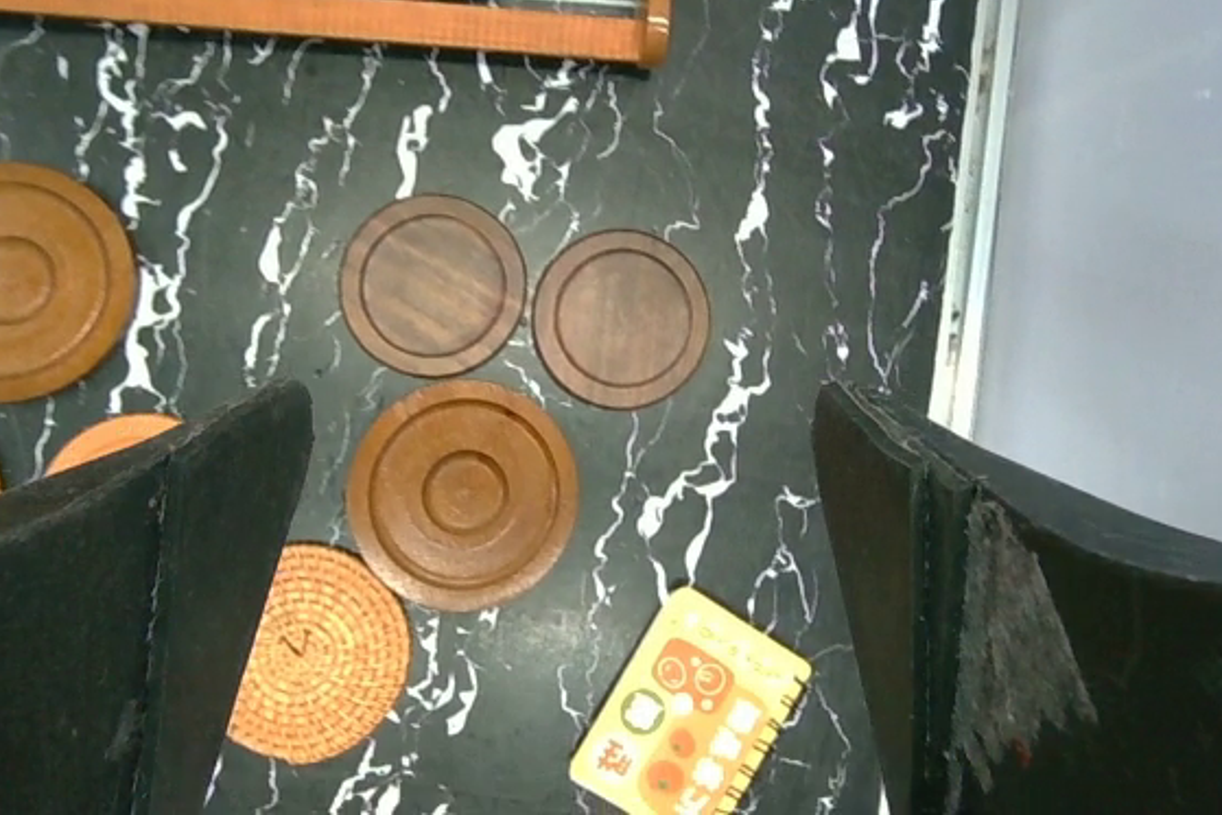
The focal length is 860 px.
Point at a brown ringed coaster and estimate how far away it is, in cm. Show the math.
Position in the image: (462, 481)
Endpoints: (348, 495), (578, 495)
Apparent span = 578 - 348 = 230 px
Real span ≈ 10.8 cm
Depth = focal length · real span / apparent span = 860 · 10.8 / 230 = 40.4 cm
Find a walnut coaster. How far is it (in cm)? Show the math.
Position in the image: (20, 258)
Endpoints: (20, 164), (20, 398)
Apparent span = 398 - 164 = 234 px
Real span ≈ 10.7 cm
Depth = focal length · real span / apparent span = 860 · 10.7 / 234 = 39.3 cm
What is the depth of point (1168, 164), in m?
0.382
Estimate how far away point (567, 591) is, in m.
0.422
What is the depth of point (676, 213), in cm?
44.3
